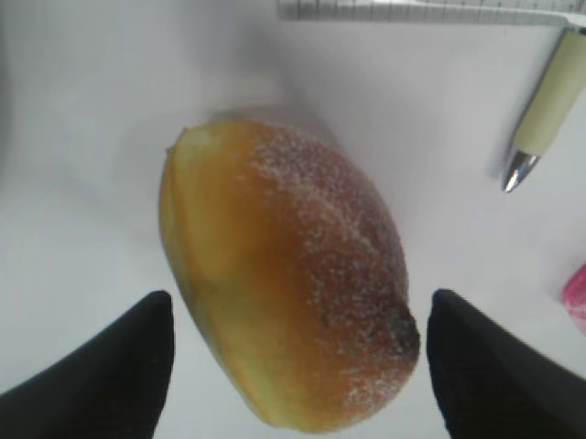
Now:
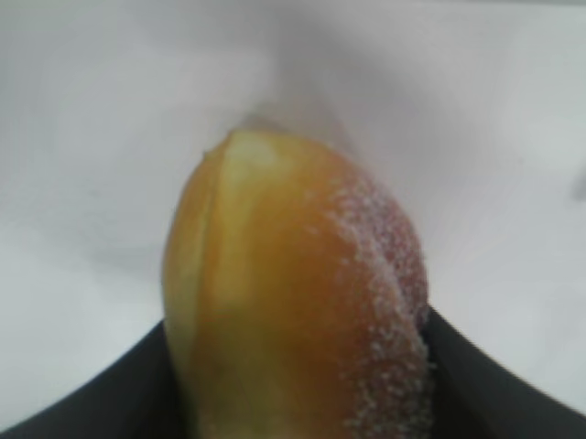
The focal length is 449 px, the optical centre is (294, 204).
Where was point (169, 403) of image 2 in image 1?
on the gripper
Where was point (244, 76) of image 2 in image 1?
[223, 82]
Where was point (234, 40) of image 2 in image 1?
[216, 55]
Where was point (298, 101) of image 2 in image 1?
[265, 101]
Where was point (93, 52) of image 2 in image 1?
[111, 65]
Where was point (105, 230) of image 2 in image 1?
[114, 209]
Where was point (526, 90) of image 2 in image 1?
[434, 90]
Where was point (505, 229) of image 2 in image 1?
[434, 204]
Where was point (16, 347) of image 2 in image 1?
[32, 321]
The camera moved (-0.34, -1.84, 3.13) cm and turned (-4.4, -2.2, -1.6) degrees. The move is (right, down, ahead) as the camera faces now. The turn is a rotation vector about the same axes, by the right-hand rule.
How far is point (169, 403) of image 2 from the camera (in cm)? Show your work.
Match in image 1: it moves with the camera, so can't triangulate
Depth by eye: about 8.2 cm
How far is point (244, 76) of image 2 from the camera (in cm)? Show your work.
Match in image 1: (223, 82)
Lens distortion: small
With the camera's turn undone = (223, 82) rotated by (4.4, 2.2, 1.6) degrees = (243, 43)
Parallax in y = 43 - 76 = -33 px
Pixels from centre = 43 - 204 = -161 px
Depth = (focal length * move down - pixels from centre * move ahead) / parallax = (449 * (-1.84) - (-161) * 3.13) / (-33) = (-826.16 - (-503.93)) / (-33) = -322.23 / (-33) = 9.8 cm
